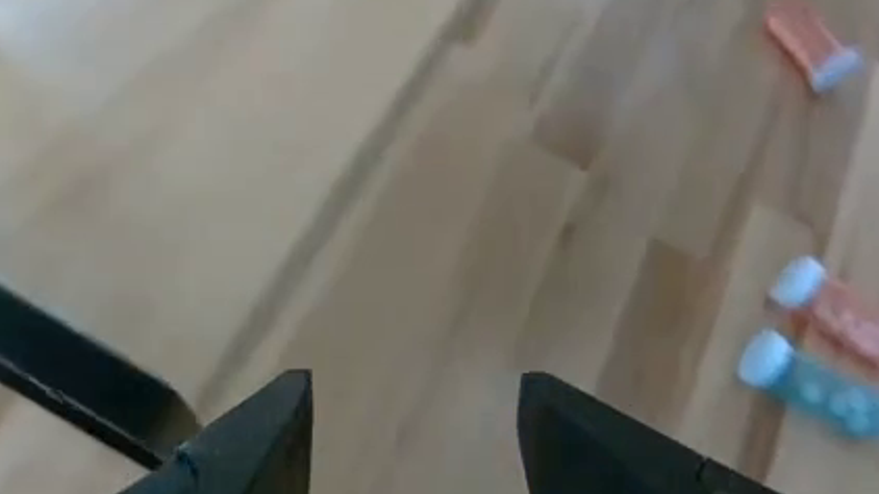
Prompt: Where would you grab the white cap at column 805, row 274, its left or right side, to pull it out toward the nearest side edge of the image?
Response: Right

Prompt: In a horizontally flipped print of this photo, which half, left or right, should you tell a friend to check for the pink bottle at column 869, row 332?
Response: Left

